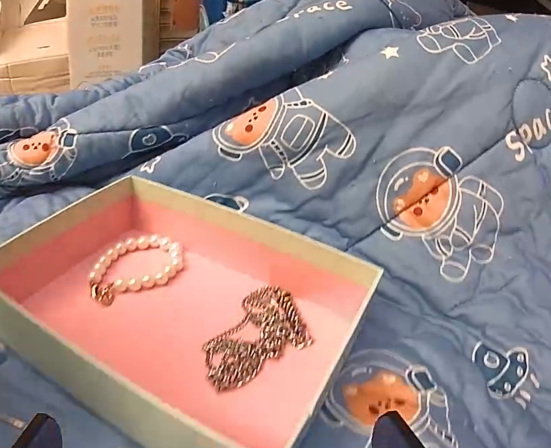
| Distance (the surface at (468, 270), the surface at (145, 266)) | 238 millimeters |
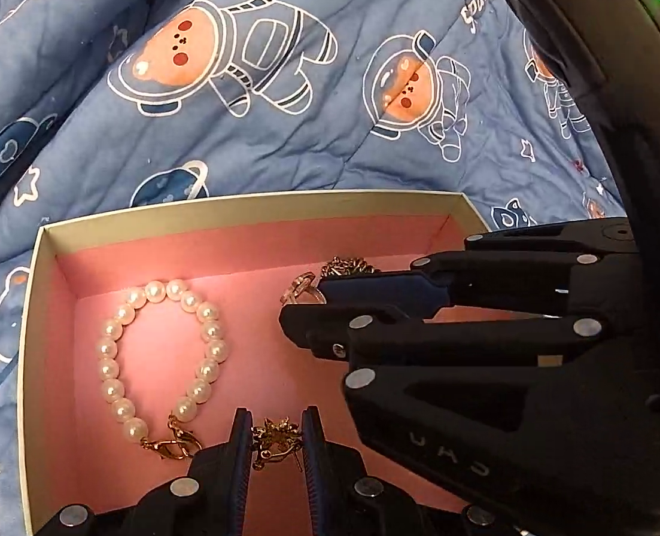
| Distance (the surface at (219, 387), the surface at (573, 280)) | 129 millimeters |
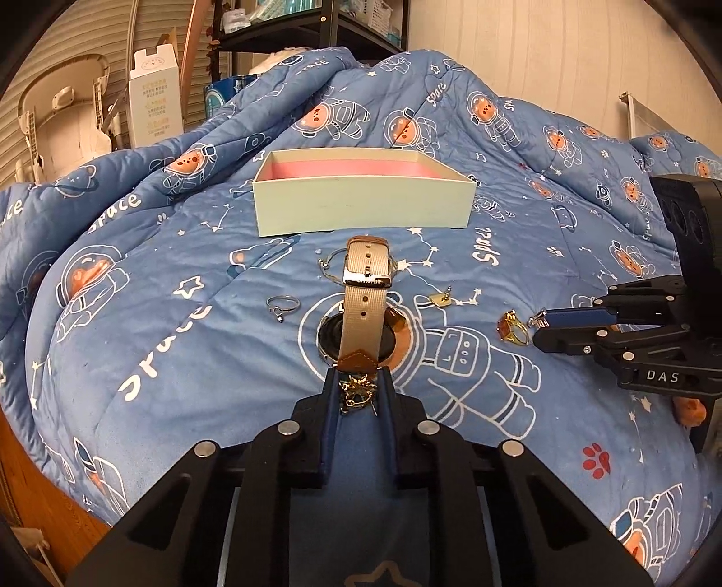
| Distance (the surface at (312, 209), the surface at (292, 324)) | 112 millimeters |
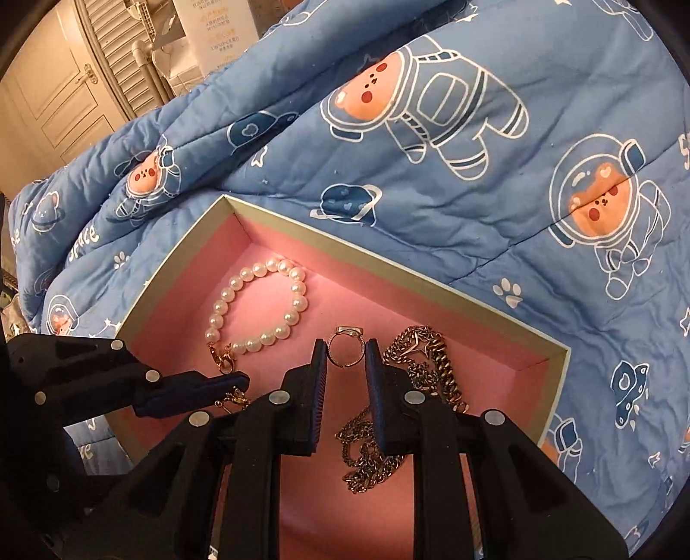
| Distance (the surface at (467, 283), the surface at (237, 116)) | 190 millimeters |
